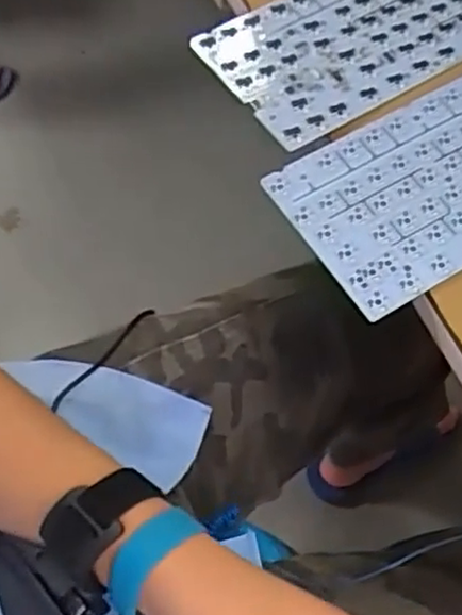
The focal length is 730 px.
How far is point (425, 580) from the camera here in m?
0.471

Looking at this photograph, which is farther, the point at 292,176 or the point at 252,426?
the point at 252,426

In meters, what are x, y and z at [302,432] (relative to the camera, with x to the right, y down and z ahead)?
(0.060, 0.105, 0.598)

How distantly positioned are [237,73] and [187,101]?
3.368 ft

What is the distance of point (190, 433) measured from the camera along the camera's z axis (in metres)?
0.509

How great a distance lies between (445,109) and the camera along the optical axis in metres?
0.501

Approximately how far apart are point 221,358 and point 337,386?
0.112m

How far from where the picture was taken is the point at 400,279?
436mm

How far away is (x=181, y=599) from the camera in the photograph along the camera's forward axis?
0.322 m

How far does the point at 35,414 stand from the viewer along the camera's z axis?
39.2 centimetres

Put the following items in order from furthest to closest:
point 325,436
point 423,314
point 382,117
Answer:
point 325,436 → point 382,117 → point 423,314

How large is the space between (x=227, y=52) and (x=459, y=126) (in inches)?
6.97

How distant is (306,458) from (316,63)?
0.310 meters

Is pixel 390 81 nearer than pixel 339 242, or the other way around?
pixel 339 242

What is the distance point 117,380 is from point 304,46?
10.72 inches

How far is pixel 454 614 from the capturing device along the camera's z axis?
445mm

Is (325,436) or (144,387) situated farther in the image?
(325,436)

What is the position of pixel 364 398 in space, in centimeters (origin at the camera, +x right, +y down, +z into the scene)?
(12.3, 8.4, 65.8)

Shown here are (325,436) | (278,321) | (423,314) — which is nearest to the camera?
(423,314)

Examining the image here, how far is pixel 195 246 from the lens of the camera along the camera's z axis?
5.353ft

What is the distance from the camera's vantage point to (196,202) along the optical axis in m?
1.600

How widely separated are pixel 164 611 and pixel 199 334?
250 mm

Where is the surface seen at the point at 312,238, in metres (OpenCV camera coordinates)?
(0.052, -0.042, 0.459)
